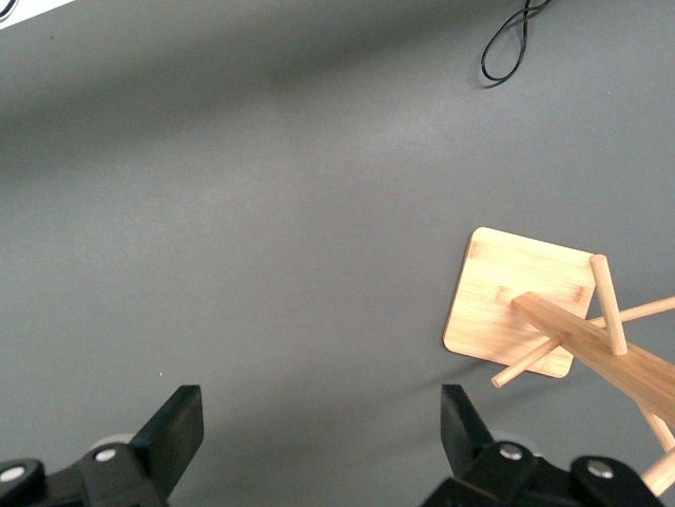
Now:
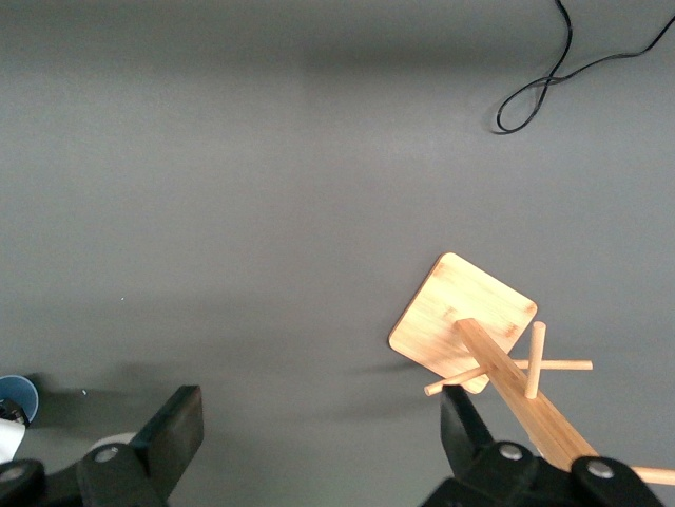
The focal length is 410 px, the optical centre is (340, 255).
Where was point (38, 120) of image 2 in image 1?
[43, 222]
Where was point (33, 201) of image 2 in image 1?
[55, 300]
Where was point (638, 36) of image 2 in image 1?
out of view
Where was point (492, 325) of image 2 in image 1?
[554, 294]
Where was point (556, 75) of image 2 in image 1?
[532, 5]
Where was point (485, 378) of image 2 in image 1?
[566, 355]
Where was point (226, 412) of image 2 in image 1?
[294, 467]
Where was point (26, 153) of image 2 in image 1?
[40, 256]
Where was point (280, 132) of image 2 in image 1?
[265, 160]
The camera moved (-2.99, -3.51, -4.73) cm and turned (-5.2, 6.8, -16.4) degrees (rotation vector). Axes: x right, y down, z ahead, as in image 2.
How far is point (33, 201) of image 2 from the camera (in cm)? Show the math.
Match in image 1: (55, 300)
Lens distortion: small
Without the rotation = (55, 300) rotated by (5.2, -6.8, 16.4) degrees = (-20, 168)
Parallax in x = -20 - 33 = -53 px
Pixels from centre = -20 - 340 = -360 px
Depth = (focal length * move right - pixels from centre * move ahead) / parallax = (410 * (-2.99) - (-360) * (-4.73)) / (-53) = (-1225.9 - 1702.8) / (-53) = -2928.7 / (-53) = 55.3 cm
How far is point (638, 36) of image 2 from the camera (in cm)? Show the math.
Match in image 1: out of view, so can't triangulate
Depth ≈ 52.6 cm
